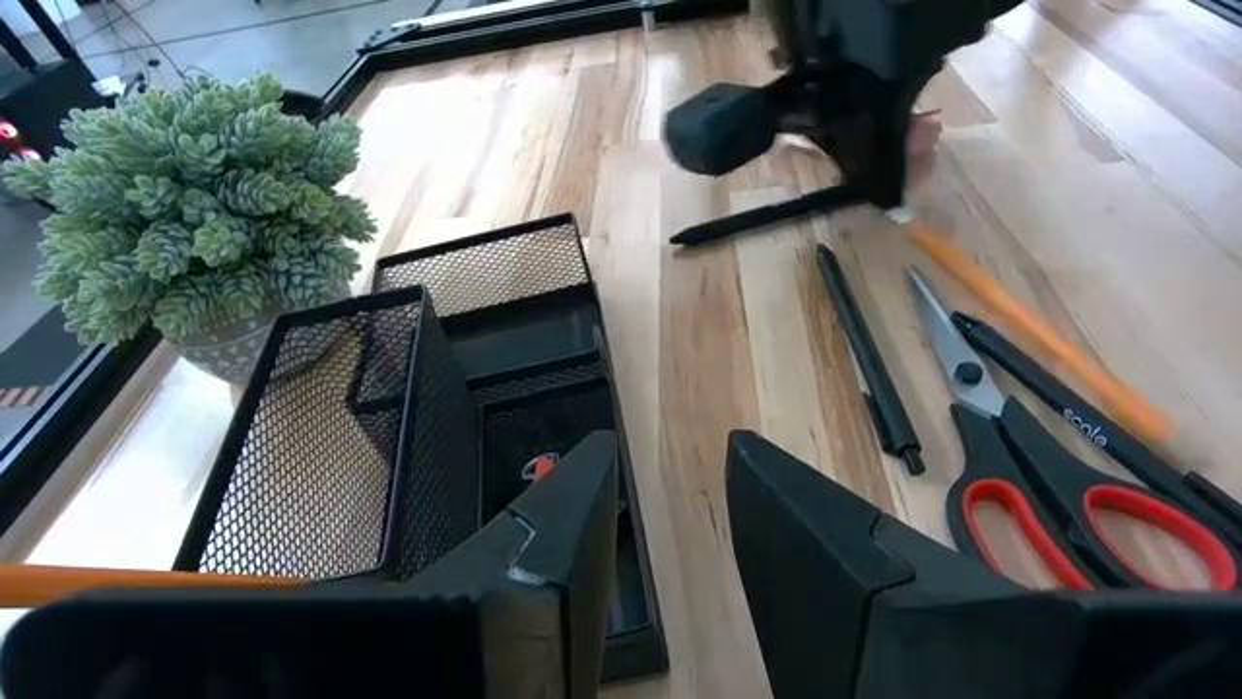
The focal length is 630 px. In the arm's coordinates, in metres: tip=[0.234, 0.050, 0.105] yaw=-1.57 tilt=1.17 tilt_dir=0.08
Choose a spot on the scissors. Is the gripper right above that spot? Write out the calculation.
Scissors: pixel (1050, 494)
Spot straight below the gripper: below the picture
Gap right in the picture ≈ 0.117 m
Gap up in the picture ≈ 0.057 m
Picture right, in the arm's axes = (cos(yaw), sin(yaw)) = (cos(-1.57), sin(-1.57)) = (0.001, -1.000)
Picture up, in the arm's axes = (-sin(yaw), cos(yaw)) = (1.000, 0.001)
Move = gap right × picture right + gap up × picture up = 0.117 × (0.001, -1.000) + 0.057 × (1.000, 0.001) = (0.057, -0.117) m
Goal = tip + move = (0.234, 0.050) + (0.057, -0.117) = (0.291, -0.067) m
Distance to move = √(0.057² + (-0.117)²) = 0.130 m
Lined up (within 0.02 m)? 0.130 ≥ 0.02, so no
